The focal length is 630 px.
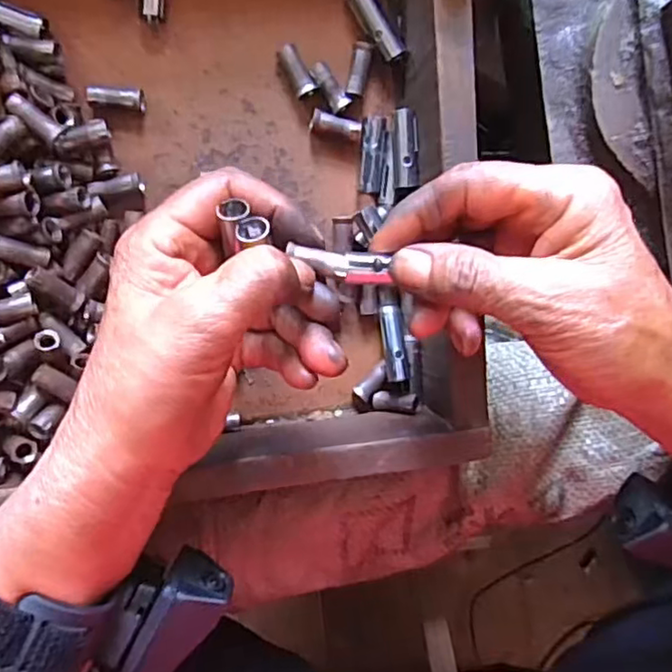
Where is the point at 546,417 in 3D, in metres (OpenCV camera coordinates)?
(0.109, 0.043, 0.329)

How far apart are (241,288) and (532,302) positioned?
9.9cm

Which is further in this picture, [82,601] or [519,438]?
[519,438]

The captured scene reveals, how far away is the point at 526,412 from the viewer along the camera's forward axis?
33.4 cm

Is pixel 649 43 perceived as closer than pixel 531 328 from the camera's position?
No

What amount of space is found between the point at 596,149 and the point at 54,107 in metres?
0.25

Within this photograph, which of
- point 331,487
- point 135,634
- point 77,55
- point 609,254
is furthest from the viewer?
point 331,487

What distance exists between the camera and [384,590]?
2.431ft

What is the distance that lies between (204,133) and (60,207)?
0.08 meters

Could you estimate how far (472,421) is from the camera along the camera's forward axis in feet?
0.99

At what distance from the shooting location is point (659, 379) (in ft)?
0.71

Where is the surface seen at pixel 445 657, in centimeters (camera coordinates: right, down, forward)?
(11.4, 33.8, 66.5)

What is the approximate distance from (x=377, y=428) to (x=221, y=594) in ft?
0.35

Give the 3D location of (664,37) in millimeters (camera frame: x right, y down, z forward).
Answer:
(142, -129, 275)

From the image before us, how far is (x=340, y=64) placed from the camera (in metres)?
0.32

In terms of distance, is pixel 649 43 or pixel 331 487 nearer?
pixel 649 43

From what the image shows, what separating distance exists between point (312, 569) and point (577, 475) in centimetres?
15.7

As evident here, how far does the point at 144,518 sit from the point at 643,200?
0.26 meters

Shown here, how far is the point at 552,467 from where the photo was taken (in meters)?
0.35

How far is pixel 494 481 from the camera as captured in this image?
0.33 meters

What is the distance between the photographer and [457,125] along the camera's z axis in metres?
0.28

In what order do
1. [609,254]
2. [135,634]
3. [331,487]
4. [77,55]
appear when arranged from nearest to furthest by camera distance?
[609,254] < [135,634] < [77,55] < [331,487]

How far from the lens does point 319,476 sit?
0.29 meters
